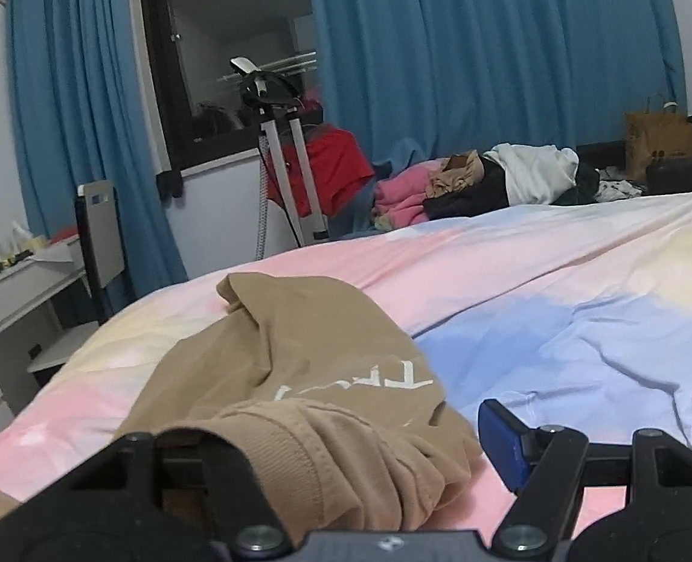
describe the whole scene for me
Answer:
it's a bedroom seen from low over a bed, with a brown garment with white lettering lying between the black gripper jaws. behind the bed are blue curtains, a dark window, a stand with something red hanging by it and a heap of clothes. a chair and a white desk are off to the left.
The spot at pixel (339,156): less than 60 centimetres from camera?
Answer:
no
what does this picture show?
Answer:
a black gripper at a brown piece of clothing on a pastel bedspread in a bedroom with blue curtains.
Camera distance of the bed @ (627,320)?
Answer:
about 37.3 centimetres
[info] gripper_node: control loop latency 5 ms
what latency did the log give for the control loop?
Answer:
5 ms
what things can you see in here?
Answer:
there's a bed with a pastel cover, a brown garment, piles of clothes, blue curtains, a window, a chair, a desk, a brown paper bag and a black gripper.
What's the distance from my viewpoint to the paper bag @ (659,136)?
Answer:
about 130.5 centimetres
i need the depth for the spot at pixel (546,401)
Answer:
about 30.8 centimetres
